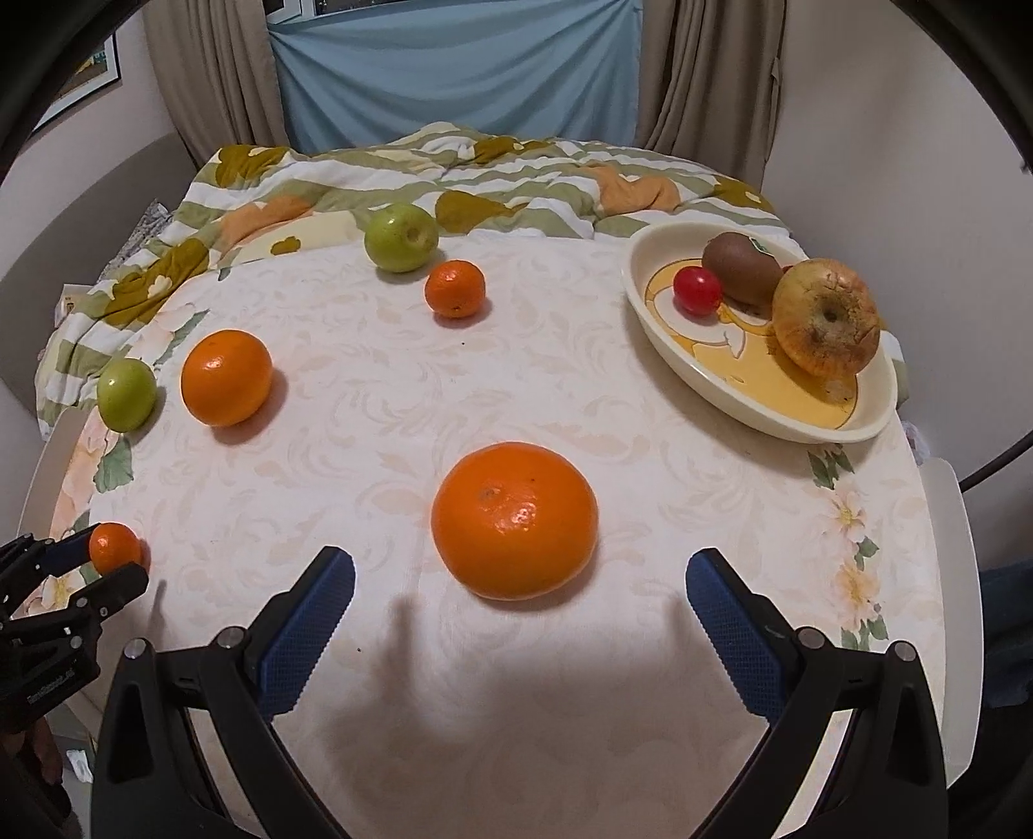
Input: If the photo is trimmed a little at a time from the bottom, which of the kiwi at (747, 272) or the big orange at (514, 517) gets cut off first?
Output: The big orange
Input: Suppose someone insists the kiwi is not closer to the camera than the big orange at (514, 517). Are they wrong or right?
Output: Right
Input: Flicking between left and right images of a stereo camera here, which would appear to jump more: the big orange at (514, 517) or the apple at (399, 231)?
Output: The big orange
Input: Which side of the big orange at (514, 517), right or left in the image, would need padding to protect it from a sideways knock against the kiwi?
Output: Right
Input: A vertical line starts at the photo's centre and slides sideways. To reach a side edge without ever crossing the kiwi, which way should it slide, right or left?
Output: Left
